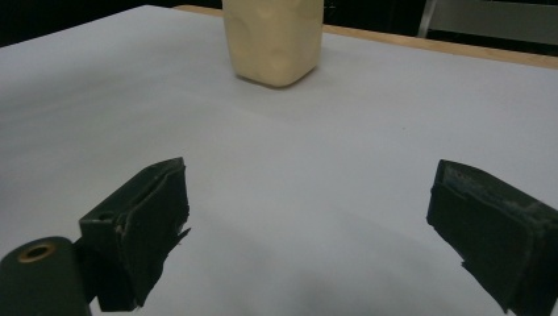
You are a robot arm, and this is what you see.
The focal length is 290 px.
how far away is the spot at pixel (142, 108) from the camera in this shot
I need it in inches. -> 11.3 inches
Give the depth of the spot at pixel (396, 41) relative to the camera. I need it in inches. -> 17.1 inches
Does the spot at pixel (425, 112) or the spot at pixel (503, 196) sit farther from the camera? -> the spot at pixel (425, 112)
